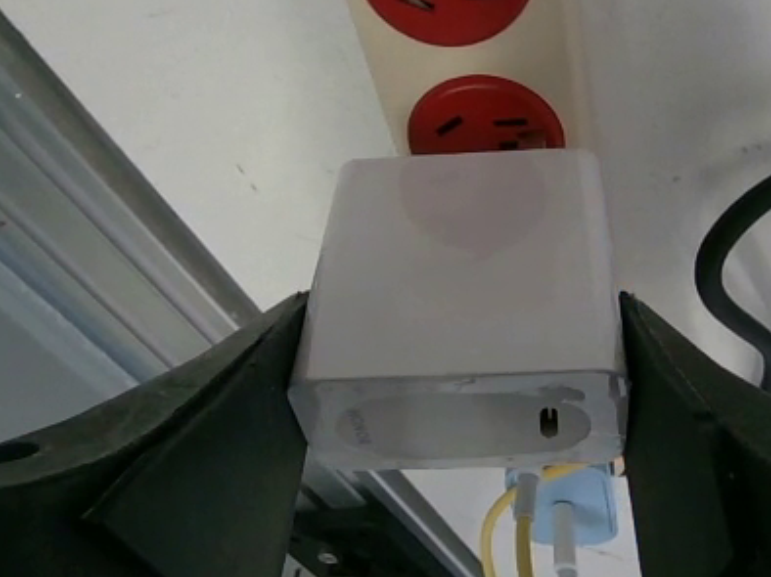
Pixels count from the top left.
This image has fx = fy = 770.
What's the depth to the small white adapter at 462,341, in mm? 124 mm
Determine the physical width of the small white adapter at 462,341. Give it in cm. 5.2 cm
